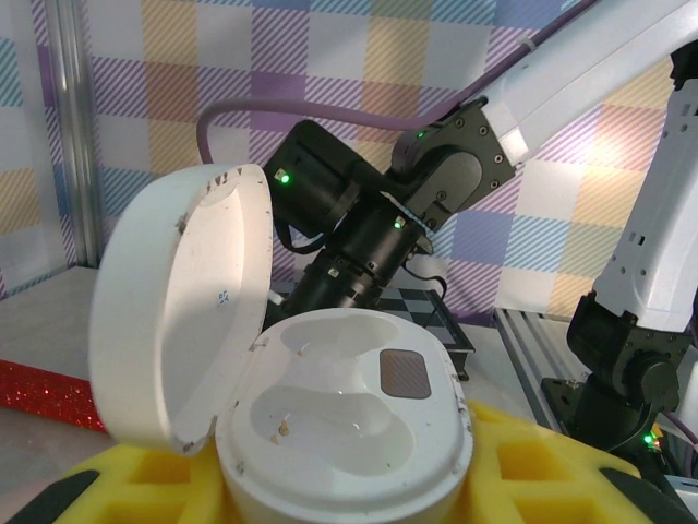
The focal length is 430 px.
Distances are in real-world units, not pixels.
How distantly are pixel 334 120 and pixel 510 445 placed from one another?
0.66 metres

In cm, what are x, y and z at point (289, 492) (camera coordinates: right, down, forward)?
(-0.6, 2.8, 5.2)

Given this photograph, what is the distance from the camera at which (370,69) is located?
643 millimetres

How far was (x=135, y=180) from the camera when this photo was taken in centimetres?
74.5

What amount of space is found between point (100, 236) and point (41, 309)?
0.758 feet

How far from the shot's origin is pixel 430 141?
0.900 feet

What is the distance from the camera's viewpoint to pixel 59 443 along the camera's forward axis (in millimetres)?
367

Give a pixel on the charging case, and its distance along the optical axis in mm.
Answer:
(349,437), 62 mm

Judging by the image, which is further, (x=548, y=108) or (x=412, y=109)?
(x=412, y=109)

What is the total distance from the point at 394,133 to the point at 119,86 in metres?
0.46

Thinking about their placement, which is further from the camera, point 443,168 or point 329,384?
point 443,168

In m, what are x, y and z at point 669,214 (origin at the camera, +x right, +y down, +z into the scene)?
(0.254, -0.038, 0.330)

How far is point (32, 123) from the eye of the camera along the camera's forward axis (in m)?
0.64

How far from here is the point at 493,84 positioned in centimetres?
28.3

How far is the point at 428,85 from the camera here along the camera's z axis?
2.101 feet

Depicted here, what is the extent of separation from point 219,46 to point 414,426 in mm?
724

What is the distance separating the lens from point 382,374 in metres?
0.07
